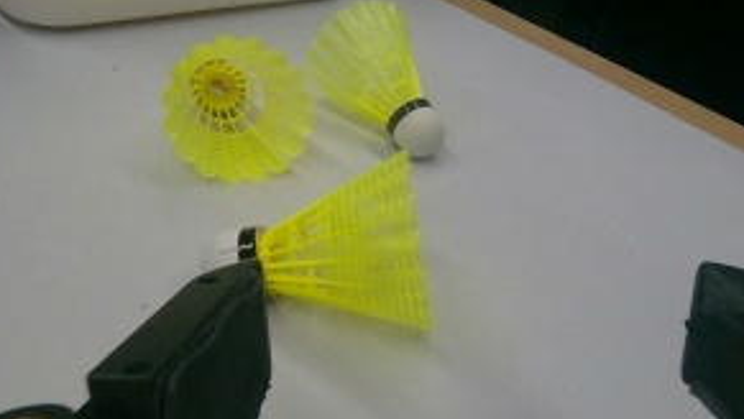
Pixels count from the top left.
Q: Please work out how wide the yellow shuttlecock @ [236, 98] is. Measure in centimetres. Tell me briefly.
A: Roughly 6.2 centimetres.
